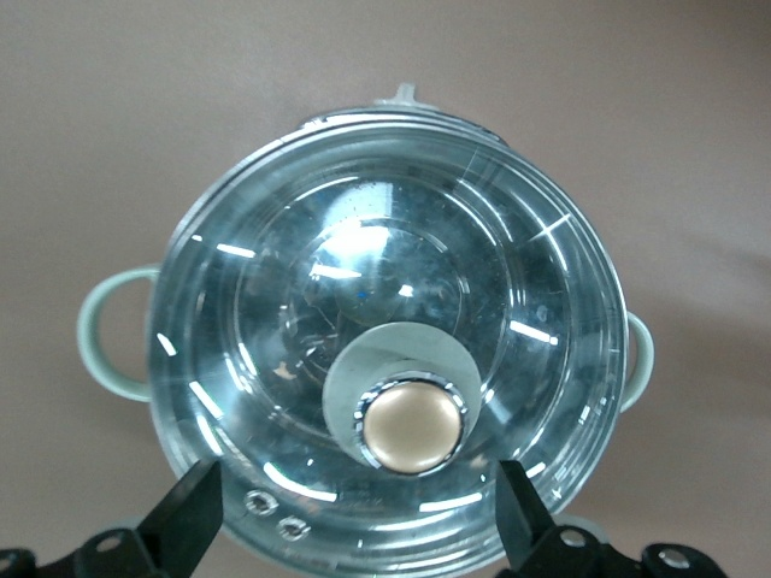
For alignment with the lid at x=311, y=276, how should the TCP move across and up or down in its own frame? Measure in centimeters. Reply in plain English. The alignment correction needed for the lid at x=311, y=276 in the gripper's own frame is 3.6 cm to the left and 6.3 cm up.
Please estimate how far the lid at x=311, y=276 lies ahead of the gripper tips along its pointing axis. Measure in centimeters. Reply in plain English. The gripper's remaining advance to be level with the lid at x=311, y=276 is 12.0 cm.
